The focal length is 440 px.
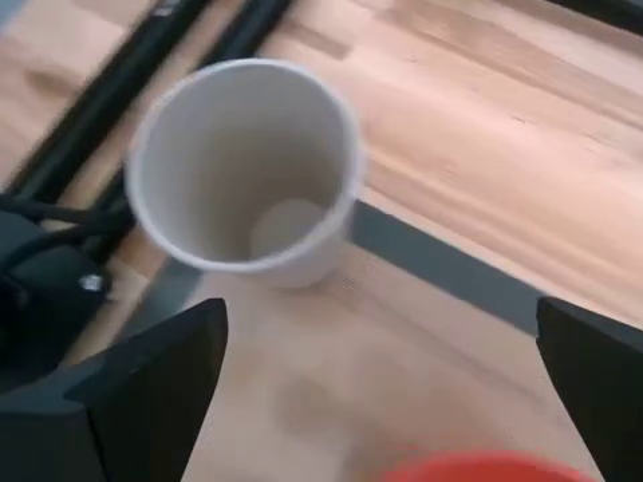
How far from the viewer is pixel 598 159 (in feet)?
0.83

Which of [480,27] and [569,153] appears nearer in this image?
[569,153]

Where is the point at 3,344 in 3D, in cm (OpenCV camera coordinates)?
(-16.9, 5.5, 23.8)

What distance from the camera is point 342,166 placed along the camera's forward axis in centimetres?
19.0

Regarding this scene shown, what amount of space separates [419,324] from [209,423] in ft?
0.42

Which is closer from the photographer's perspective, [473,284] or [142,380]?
[142,380]

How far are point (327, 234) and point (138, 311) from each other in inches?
6.15

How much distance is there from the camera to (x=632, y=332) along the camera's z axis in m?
0.08

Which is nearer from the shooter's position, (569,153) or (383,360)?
(383,360)

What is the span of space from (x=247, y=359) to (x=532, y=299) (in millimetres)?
164

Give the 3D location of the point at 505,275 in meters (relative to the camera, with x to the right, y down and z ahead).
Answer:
(0.106, 0.020, 0.242)

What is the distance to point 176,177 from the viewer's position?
0.18 m

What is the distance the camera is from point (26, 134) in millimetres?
305

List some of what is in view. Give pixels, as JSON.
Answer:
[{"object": "white cup", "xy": [245, 172]}]

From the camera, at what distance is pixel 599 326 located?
0.272ft

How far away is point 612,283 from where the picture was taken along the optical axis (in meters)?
0.23

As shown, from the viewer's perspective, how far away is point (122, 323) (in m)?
0.26

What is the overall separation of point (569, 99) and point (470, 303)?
0.487 feet
